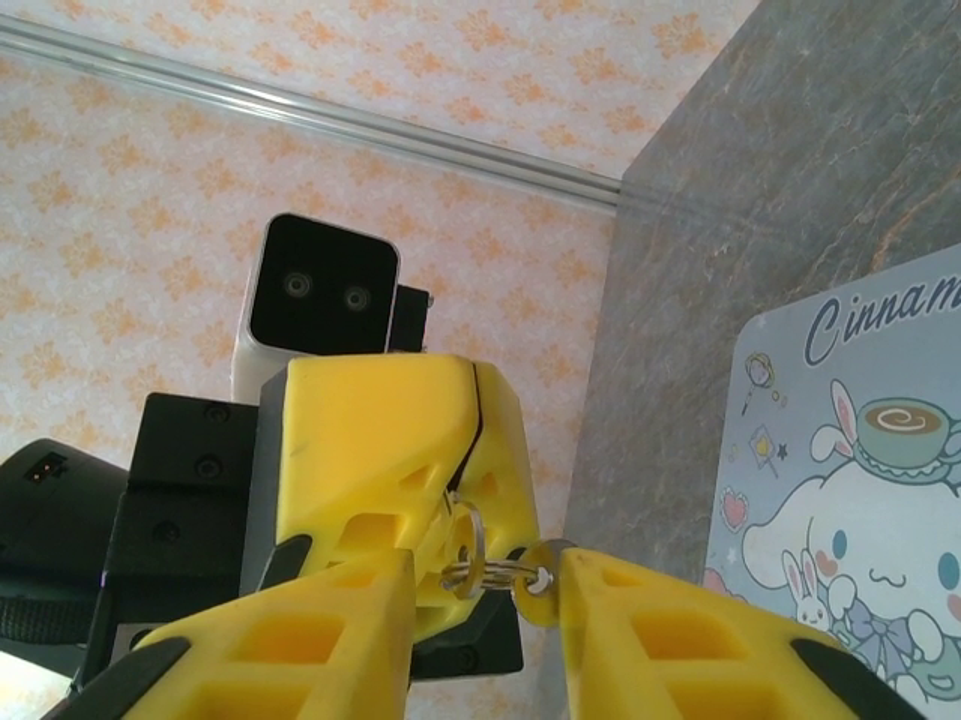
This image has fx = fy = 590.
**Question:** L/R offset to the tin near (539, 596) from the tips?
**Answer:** Looks like 9 millimeters to the right.

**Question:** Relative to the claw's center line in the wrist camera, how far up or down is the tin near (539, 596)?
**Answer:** That's 10 millimeters down, gripper frame.

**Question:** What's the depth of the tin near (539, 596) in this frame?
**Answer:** 103 millimeters, roughly.

